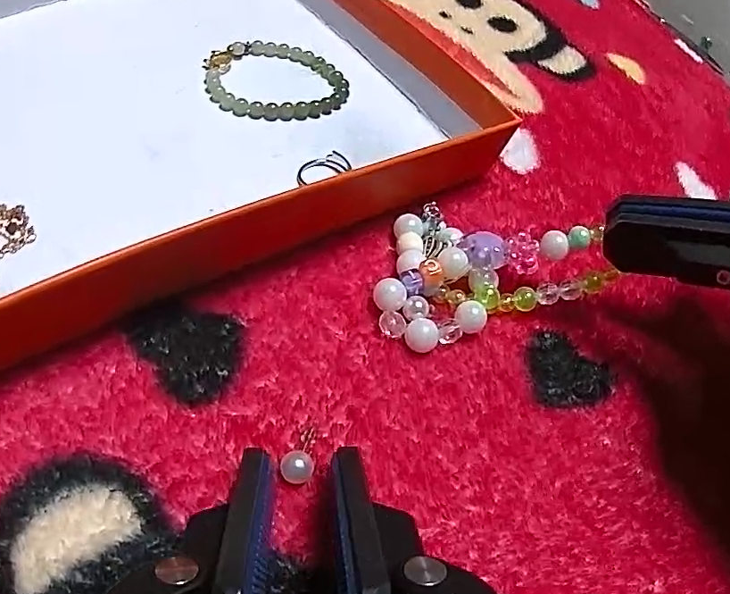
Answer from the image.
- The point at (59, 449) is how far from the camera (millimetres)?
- approximately 113 mm
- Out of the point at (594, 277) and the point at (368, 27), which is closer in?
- the point at (594, 277)
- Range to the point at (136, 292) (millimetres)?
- approximately 130 mm
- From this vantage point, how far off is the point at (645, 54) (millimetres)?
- approximately 341 mm
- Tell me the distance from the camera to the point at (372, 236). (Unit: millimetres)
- approximately 179 mm
